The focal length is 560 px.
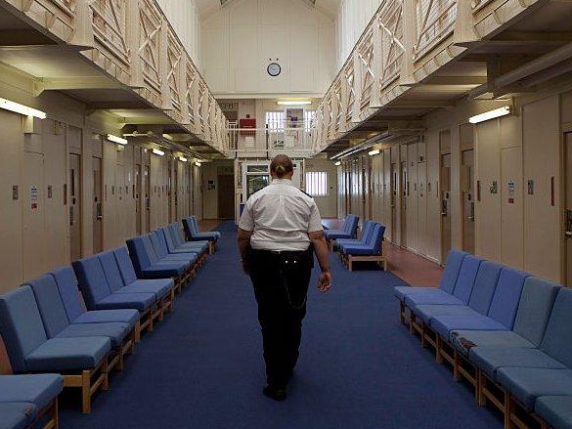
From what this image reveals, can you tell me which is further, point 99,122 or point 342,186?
point 342,186

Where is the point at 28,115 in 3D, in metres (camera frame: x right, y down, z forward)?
(-2.95, -1.13, 6.30)

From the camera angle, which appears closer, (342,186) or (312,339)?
(312,339)

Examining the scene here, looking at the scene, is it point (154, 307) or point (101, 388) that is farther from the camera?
point (154, 307)

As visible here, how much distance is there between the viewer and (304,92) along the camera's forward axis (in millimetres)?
24086

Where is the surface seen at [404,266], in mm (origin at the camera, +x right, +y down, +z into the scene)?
(2141, 942, 10185)

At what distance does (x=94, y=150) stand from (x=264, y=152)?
10.4m

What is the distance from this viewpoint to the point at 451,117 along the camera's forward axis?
925 centimetres

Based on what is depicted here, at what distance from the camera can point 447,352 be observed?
4.73 meters

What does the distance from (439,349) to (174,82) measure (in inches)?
282

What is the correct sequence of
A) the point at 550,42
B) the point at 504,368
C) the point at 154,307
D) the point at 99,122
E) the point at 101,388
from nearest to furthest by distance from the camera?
the point at 504,368 → the point at 101,388 → the point at 550,42 → the point at 154,307 → the point at 99,122

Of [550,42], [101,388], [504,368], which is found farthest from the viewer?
[550,42]

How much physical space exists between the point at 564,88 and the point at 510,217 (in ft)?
6.42

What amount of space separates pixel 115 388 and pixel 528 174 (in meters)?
5.19

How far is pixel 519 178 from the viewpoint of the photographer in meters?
6.89

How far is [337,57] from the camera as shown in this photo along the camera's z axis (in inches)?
891

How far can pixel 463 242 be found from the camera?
9.03 meters

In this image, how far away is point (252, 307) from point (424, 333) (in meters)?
2.45

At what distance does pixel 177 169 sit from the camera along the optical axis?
18.2 m

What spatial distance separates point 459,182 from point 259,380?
6013 millimetres

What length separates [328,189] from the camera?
2686 centimetres

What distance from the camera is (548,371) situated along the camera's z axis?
318 cm

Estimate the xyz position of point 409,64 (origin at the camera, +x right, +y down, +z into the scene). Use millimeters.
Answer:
(1452, -1768, 6650)
